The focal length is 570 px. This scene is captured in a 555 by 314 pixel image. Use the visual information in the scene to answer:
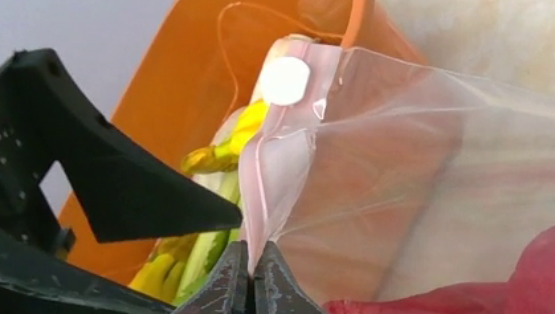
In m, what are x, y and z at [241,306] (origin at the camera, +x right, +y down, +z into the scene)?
(-0.006, 0.027, 0.102)

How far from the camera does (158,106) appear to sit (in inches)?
22.27

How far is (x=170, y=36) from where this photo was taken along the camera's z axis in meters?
0.554

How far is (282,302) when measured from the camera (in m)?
0.100

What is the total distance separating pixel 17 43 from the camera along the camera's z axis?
2.212 feet

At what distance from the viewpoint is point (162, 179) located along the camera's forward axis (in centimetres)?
26.4

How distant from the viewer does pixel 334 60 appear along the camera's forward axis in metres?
0.166

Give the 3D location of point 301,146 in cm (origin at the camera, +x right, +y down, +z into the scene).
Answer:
(0.6, -0.3, 15.1)

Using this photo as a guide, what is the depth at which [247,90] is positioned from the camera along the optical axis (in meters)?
0.608

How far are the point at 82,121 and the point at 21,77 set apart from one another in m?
0.031

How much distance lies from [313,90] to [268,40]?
0.421 m

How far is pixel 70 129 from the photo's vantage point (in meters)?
0.254

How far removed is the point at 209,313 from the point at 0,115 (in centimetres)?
17.6

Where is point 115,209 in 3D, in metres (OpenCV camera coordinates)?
(-0.078, 0.026, 0.274)

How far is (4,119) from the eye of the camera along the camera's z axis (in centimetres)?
23.4

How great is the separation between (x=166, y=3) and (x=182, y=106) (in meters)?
0.255
